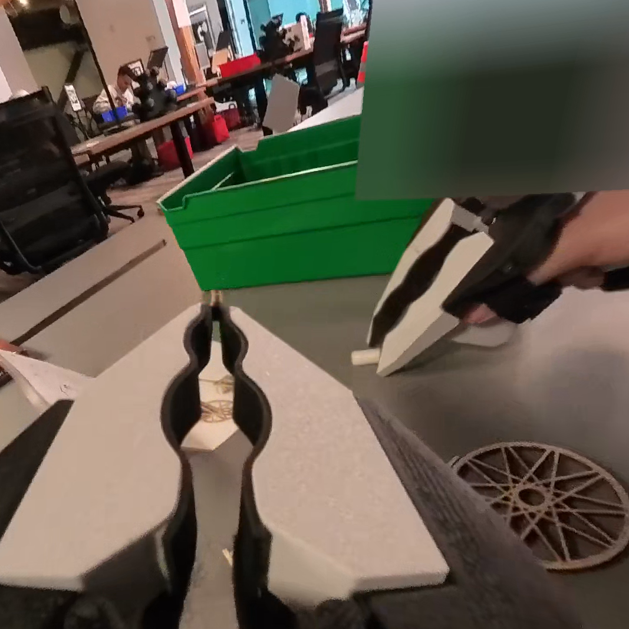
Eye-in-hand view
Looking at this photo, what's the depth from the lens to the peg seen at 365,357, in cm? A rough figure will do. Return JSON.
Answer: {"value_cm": 33}
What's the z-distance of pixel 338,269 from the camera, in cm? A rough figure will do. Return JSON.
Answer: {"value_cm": 44}
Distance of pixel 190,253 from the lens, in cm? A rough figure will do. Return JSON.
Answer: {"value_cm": 46}
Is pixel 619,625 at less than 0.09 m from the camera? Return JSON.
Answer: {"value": false}
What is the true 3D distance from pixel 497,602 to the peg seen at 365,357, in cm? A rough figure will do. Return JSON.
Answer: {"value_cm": 26}
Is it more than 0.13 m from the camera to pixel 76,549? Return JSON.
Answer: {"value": false}
